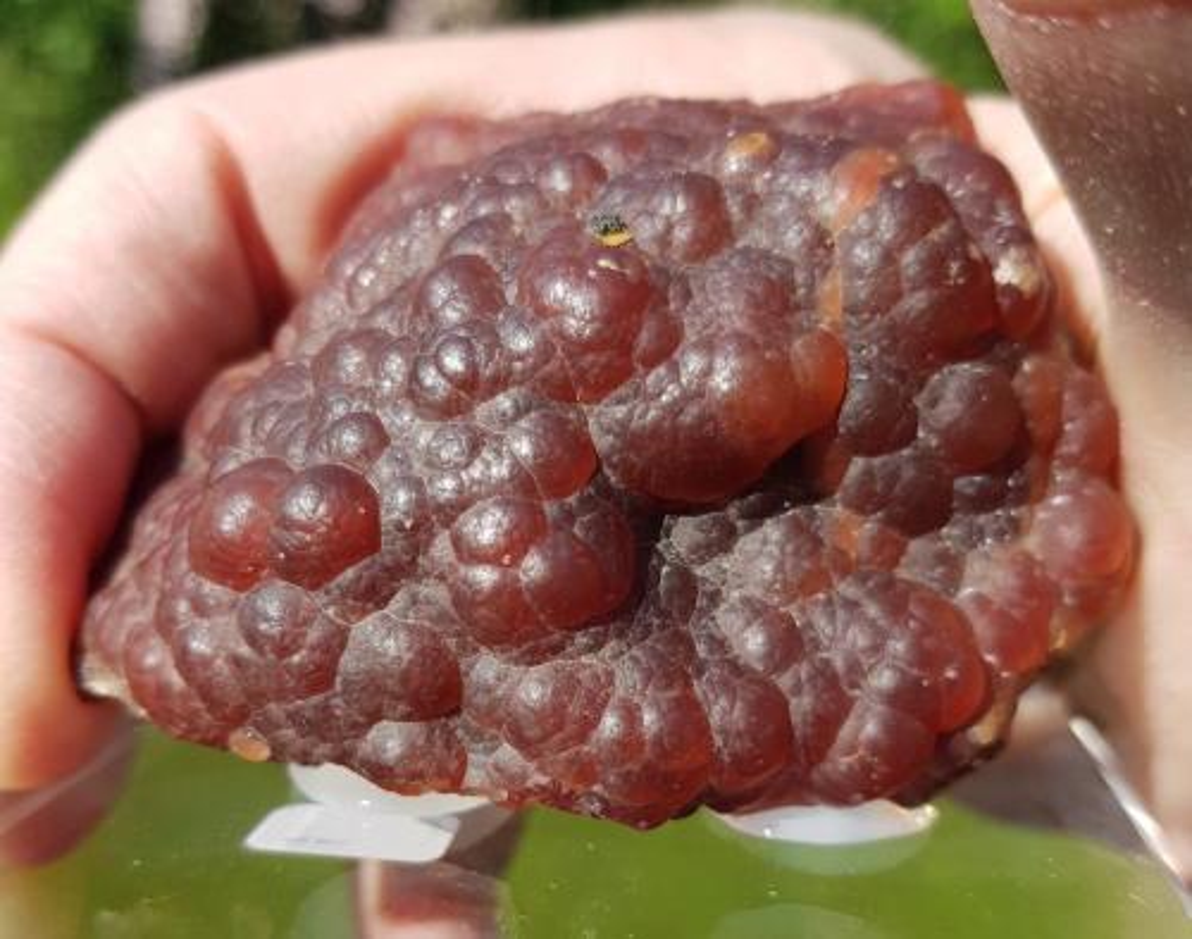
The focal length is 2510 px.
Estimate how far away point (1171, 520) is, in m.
0.23
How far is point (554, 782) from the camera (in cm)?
21.6
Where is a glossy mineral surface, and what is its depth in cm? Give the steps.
Location: (642, 470)
Opposite edges: (91, 606), (1093, 377)
Span in pixels = √((1093 − 91)² + (606 − 377)²) = 1028 px
Physical span ≈ 9.0 cm
Distance = focal length × physical span ÷ span in pixels = 2510 × 9.0 ÷ 1028 = 22.0 cm
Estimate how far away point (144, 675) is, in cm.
22.7
